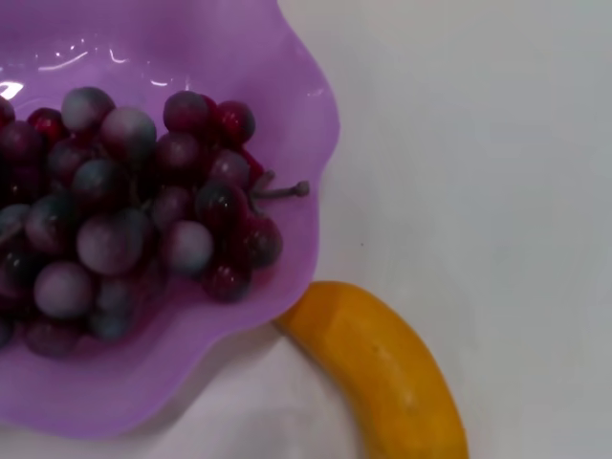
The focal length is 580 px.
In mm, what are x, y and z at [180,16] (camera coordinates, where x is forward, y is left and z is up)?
(261, 59, 96)

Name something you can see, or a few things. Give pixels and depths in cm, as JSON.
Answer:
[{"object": "plate", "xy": [287, 76], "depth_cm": 24.3}, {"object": "banana", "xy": [382, 374], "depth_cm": 21.7}, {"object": "grapes", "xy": [124, 221], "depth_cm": 18.7}]

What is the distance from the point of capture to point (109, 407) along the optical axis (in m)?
0.19

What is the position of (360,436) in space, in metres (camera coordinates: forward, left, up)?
(0.236, -0.019, -0.084)

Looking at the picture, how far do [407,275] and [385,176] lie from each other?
0.05 meters

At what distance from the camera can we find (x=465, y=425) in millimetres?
247

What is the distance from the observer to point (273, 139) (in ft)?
0.81

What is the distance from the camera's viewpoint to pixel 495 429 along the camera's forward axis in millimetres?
248

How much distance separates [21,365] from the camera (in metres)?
0.20

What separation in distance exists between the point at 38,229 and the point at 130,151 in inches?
1.52

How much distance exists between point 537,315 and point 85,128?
0.685 ft

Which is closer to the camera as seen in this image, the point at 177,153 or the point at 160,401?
the point at 160,401

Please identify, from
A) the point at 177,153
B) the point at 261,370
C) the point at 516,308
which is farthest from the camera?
the point at 516,308

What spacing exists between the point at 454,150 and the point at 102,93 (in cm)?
17.0

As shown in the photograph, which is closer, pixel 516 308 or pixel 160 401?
pixel 160 401

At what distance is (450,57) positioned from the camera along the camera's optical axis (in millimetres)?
311

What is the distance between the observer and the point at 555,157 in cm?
30.2

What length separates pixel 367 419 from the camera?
0.22 meters
